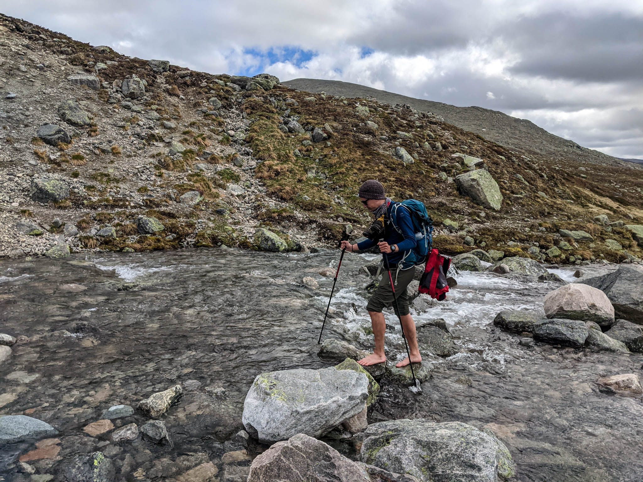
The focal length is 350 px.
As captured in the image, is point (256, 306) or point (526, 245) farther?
point (526, 245)

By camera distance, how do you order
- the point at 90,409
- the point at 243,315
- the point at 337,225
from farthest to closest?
1. the point at 337,225
2. the point at 243,315
3. the point at 90,409

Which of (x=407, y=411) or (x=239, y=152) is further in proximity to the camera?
(x=239, y=152)

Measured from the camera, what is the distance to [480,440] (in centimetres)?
443

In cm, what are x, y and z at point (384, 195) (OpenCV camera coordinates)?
(124, -88, 679)

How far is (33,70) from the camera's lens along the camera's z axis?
89.0 ft

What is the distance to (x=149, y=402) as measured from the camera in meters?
5.18

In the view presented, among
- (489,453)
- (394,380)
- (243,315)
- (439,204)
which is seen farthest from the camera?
(439,204)

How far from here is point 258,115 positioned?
34094 millimetres

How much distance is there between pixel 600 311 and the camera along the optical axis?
32.5 ft

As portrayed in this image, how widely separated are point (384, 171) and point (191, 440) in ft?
89.1

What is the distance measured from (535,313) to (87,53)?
42812 millimetres

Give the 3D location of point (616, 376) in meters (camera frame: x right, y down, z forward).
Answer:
(5.81, 2.67, 6.82)

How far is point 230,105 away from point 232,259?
25613 mm

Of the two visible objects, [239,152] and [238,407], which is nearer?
[238,407]

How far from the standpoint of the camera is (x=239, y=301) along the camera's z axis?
10867 millimetres

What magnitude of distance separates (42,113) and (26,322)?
841 inches

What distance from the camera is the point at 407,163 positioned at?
31.5 m

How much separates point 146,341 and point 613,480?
8.31 m

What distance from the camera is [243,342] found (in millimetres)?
8047

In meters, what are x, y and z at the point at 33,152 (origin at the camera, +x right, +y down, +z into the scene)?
(-16.17, -4.96, 19.41)

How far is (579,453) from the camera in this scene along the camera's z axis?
4.88m

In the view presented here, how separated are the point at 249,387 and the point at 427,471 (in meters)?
3.28
